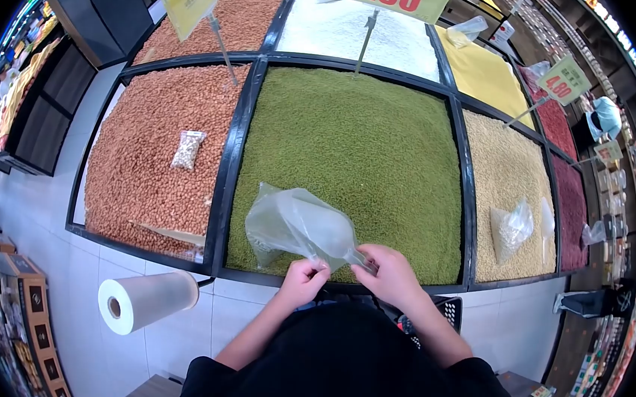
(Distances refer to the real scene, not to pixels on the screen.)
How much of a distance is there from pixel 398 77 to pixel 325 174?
508 mm

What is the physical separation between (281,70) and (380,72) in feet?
1.20

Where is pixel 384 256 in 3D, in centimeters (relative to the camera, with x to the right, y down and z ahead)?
(11.4, 9.9, 37.5)

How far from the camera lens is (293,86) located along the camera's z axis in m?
0.75

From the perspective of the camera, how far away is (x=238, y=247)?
0.61 metres

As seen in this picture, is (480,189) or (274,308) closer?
(274,308)

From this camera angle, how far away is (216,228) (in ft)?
1.94

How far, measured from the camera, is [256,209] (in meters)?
0.54

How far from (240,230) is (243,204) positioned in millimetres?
75

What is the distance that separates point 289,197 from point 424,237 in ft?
1.56

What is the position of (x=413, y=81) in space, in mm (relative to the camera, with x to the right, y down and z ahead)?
(374, -464, 769)

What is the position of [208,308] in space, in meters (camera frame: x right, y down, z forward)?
(-0.695, 0.698, 1.228)

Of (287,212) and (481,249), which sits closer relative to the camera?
(287,212)

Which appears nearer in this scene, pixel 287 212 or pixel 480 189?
pixel 287 212

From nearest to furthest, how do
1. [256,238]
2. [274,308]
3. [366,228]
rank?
[274,308] → [256,238] → [366,228]

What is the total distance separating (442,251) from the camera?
64.7cm

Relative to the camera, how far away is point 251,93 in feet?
2.29

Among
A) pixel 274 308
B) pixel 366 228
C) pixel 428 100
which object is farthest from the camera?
pixel 428 100

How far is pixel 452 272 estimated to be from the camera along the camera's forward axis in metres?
0.63

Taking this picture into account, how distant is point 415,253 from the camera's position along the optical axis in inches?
25.03

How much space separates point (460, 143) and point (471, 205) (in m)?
0.23

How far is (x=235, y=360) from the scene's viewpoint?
33.9 centimetres

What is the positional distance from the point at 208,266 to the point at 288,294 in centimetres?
29.3
